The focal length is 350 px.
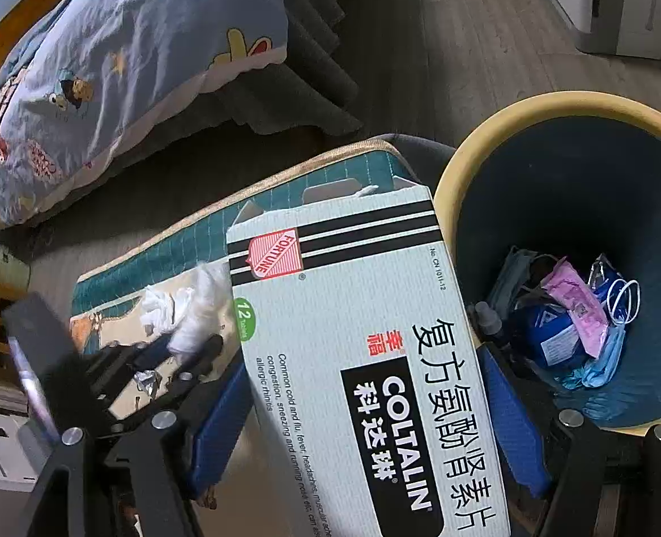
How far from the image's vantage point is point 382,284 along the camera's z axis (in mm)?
102

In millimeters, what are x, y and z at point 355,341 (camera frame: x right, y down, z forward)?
(7, 21, 99)

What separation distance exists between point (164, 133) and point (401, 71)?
49.4 centimetres

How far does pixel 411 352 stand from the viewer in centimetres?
9.6

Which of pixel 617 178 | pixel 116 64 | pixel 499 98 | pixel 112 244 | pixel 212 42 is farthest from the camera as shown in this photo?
pixel 112 244

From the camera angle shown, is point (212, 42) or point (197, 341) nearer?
point (197, 341)

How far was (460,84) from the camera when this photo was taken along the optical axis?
564 mm

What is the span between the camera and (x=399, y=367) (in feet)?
0.313

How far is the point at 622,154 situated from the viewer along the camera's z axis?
0.668 feet

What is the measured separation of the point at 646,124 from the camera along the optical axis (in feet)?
0.545

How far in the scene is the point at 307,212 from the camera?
0.364 feet

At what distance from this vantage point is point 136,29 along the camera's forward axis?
0.324m

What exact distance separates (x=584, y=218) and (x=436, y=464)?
33.4 centimetres

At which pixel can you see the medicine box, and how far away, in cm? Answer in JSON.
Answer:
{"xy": [366, 362], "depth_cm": 9.7}

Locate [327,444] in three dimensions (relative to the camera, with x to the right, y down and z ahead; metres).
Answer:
(-0.002, 0.052, 0.093)

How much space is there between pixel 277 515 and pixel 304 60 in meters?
0.546

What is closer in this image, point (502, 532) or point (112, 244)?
point (502, 532)

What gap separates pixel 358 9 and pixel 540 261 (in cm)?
88.2
